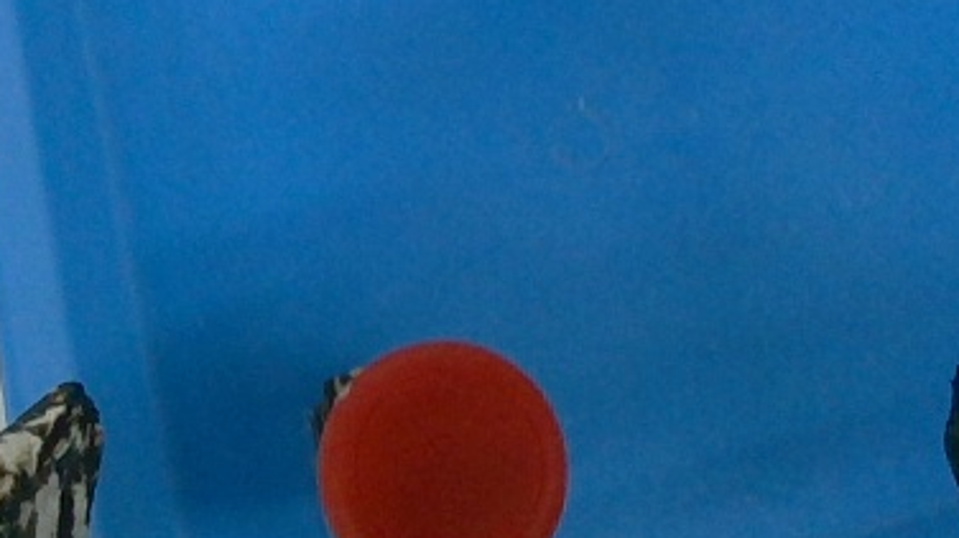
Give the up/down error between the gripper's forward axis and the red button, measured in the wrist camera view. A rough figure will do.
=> 4 centimetres down
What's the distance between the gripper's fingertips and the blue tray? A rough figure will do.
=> around 19 centimetres
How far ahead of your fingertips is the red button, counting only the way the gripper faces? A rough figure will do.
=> around 4 centimetres
